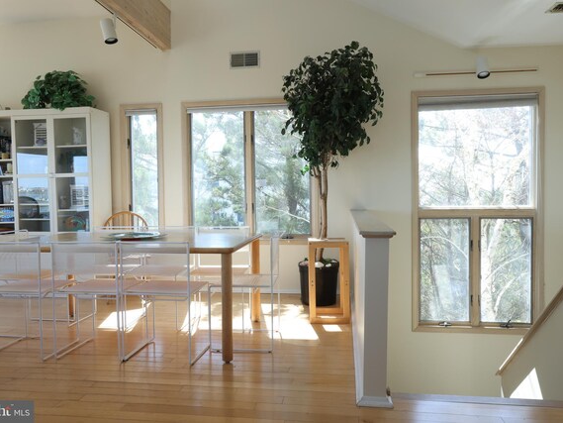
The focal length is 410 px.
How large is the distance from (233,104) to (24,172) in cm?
230

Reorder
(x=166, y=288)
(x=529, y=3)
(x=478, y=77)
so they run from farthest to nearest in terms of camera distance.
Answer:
(x=478, y=77) → (x=529, y=3) → (x=166, y=288)

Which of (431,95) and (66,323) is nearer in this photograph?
(66,323)

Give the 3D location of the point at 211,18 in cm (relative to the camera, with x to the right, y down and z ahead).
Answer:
(-73, -201, 424)

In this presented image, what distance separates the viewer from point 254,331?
10.1 ft

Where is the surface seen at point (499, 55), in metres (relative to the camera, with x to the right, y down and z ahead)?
(2.11, -1.51, 3.94)

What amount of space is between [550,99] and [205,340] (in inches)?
150

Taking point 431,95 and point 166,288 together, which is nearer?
point 166,288

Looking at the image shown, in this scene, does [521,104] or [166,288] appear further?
[521,104]

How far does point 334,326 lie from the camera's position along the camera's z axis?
322cm

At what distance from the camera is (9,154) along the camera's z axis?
4343 mm

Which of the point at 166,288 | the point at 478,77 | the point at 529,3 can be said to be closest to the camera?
the point at 166,288

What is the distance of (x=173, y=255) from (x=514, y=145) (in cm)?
343

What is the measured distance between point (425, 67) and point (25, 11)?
4213 millimetres

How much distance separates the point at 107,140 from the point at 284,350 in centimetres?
304

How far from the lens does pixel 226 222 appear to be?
4.40 metres

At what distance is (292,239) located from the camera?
13.9 ft

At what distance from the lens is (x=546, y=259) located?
12.9ft

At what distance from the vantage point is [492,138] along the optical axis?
4.02 meters

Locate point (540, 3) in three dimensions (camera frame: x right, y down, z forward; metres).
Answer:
(2.00, -1.61, 3.14)

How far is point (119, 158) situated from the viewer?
445 centimetres

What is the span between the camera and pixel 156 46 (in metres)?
4.20

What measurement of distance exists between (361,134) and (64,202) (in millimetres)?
3101
